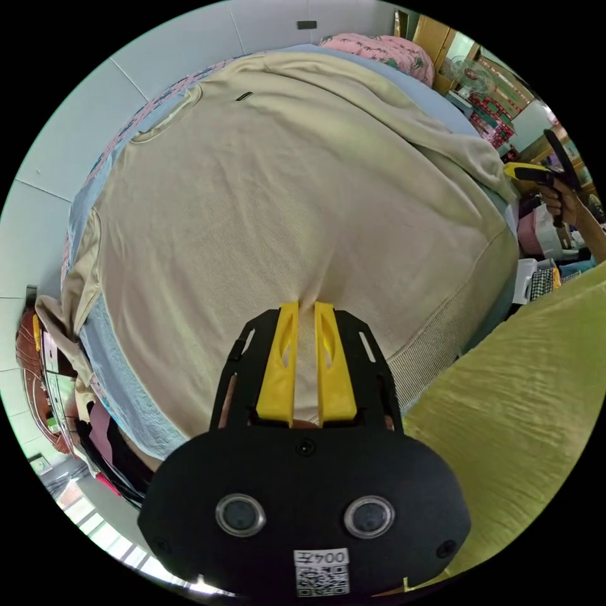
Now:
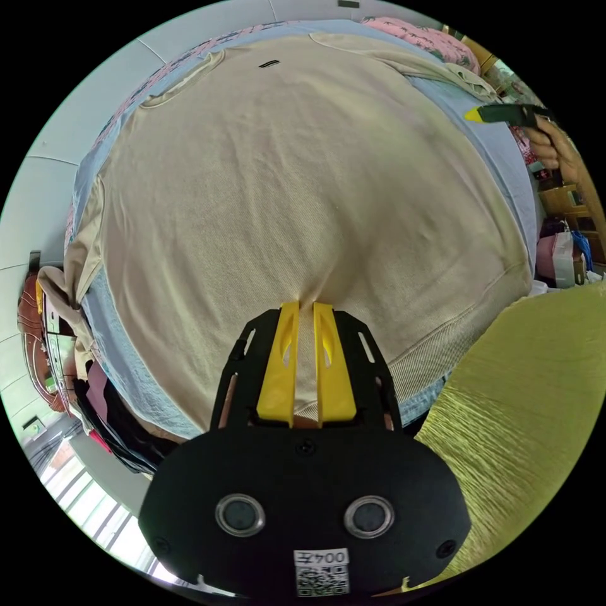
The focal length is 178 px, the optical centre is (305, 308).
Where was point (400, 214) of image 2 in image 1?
[380, 208]
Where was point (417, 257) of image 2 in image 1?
[403, 243]
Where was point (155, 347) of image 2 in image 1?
[156, 370]
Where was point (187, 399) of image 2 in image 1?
[192, 425]
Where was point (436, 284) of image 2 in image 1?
[426, 265]
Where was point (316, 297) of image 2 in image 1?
[316, 295]
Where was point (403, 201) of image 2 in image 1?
[380, 196]
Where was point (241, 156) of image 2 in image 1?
[231, 178]
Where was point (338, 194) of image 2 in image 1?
[321, 199]
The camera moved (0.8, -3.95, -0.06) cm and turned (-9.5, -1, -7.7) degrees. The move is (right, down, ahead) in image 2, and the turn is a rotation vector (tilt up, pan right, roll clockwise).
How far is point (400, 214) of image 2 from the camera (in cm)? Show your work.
Same point in image 1: (380, 208)
Lens distortion: too large to triangulate
Depth ~ 18.8 cm
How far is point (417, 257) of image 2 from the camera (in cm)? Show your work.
Same point in image 1: (403, 243)
Lens distortion: too large to triangulate
Depth ~ 19.6 cm
